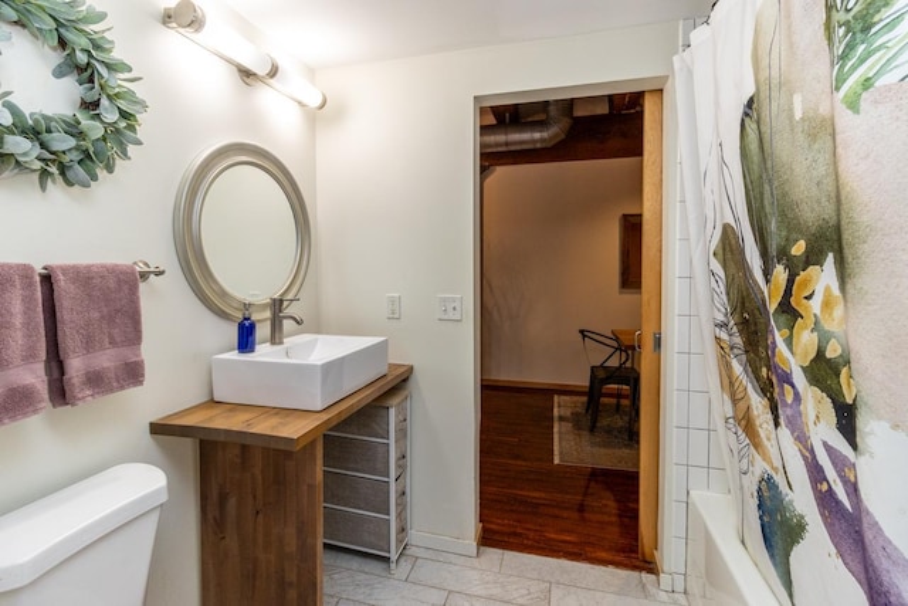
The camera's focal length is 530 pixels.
Verify: width of the exposed ceiling pipe at (529, 131) > 2 feet? (Y/N)
N
How far does the camera sit from the exposed ceiling pipe at (529, 131)?
13.2 feet
How far from the camera would you say the wooden countertop at (270, 417) is?
6.2 feet
